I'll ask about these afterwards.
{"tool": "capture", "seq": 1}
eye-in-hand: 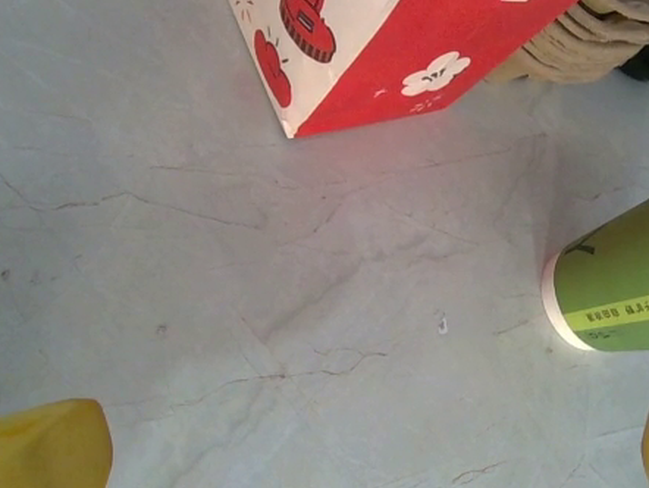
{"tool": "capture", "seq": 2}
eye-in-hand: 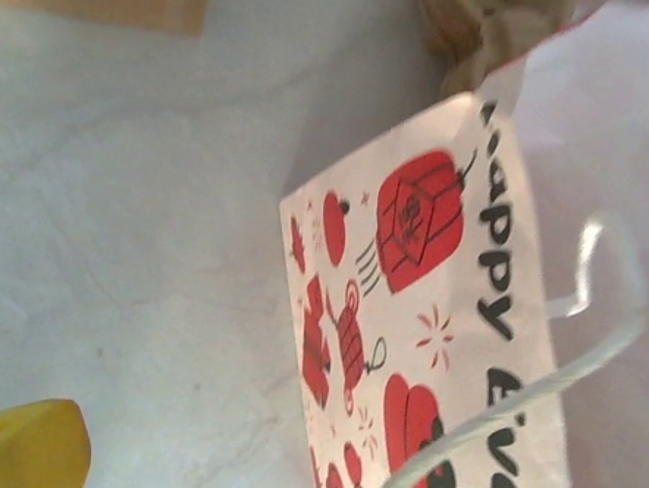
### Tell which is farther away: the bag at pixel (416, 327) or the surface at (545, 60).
The bag at pixel (416, 327).

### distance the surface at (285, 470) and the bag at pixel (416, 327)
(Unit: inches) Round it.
About 8 inches.

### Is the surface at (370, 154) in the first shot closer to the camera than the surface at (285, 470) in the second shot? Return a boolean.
True

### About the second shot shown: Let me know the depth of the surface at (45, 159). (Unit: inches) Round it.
About 14 inches.

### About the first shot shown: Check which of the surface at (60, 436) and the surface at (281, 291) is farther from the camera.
The surface at (281, 291).

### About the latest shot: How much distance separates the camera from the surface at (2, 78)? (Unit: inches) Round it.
About 14 inches.

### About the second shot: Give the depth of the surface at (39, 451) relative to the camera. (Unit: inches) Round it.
About 3 inches.

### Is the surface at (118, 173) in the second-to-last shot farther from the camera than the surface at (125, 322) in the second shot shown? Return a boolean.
False

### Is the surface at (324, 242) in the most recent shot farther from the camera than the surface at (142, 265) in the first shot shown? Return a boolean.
True

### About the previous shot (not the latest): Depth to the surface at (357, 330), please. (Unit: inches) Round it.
About 11 inches.

